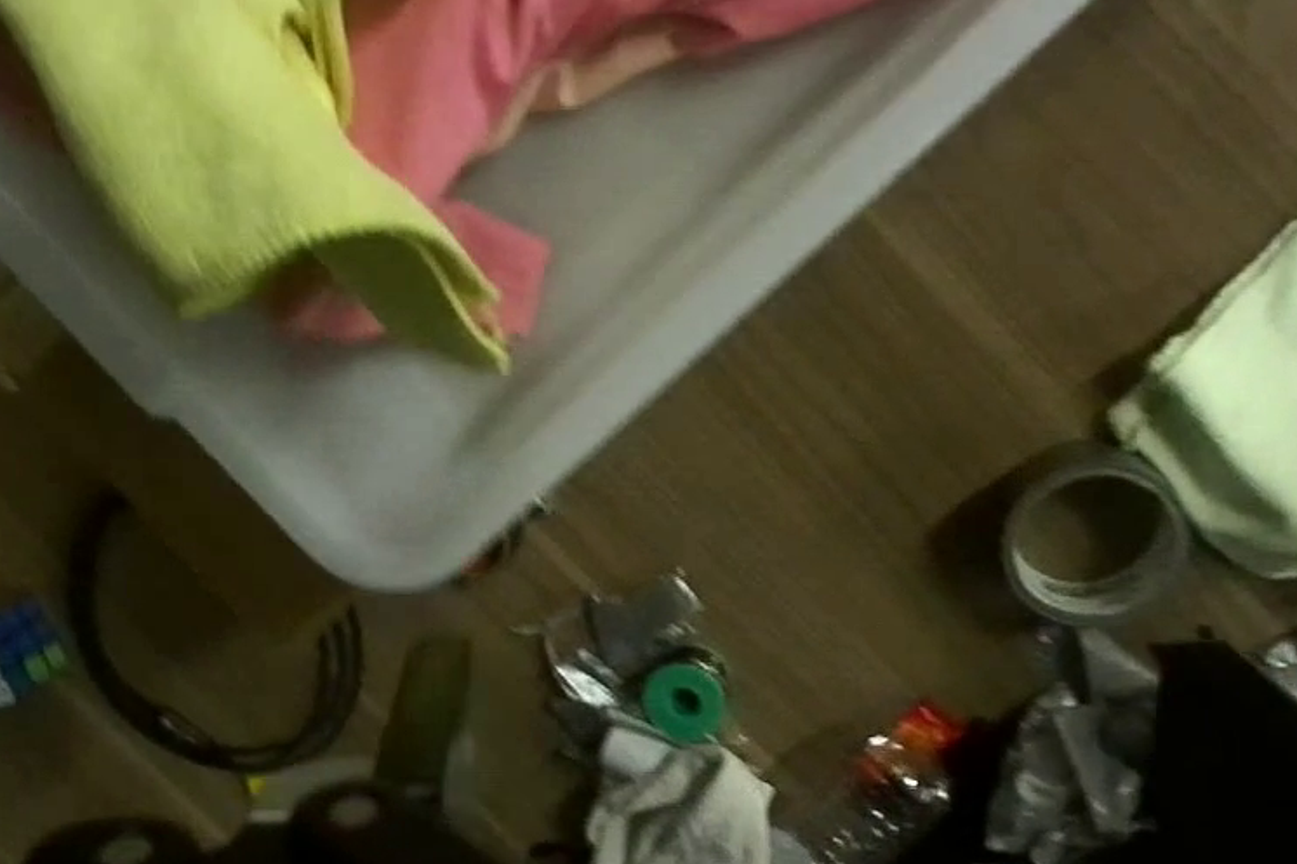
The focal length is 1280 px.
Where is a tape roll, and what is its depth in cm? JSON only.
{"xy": [1085, 602], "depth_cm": 67.6}
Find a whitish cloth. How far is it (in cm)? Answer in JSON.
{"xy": [677, 819], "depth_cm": 73.9}
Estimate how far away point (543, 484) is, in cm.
36.9
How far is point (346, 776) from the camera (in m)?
0.857
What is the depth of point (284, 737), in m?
0.861
